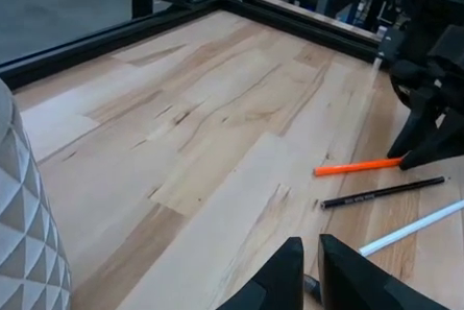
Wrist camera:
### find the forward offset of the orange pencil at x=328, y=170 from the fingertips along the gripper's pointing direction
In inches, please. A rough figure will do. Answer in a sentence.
In the gripper's forward direction, the gap from the tips to the orange pencil at x=328, y=170 measures 9 inches.

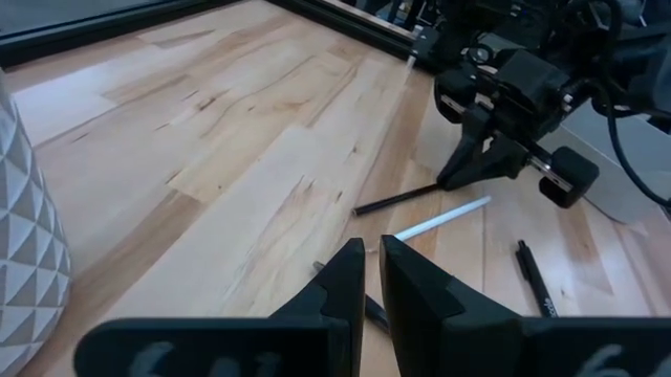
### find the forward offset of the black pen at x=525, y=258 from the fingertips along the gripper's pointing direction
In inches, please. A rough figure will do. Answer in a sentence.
In the gripper's forward direction, the gap from the tips to the black pen at x=525, y=258 measures 7 inches.

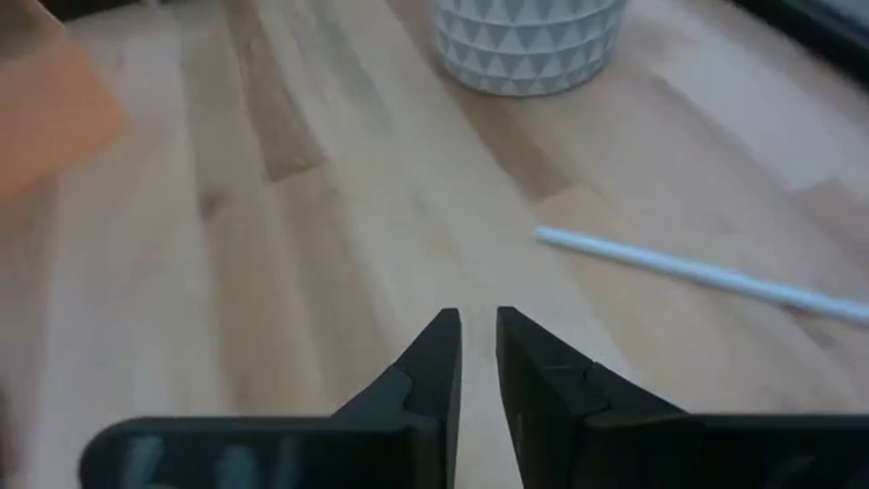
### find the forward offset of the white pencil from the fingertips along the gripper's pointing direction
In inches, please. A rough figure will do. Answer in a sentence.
In the gripper's forward direction, the gap from the tips to the white pencil measures 4 inches.

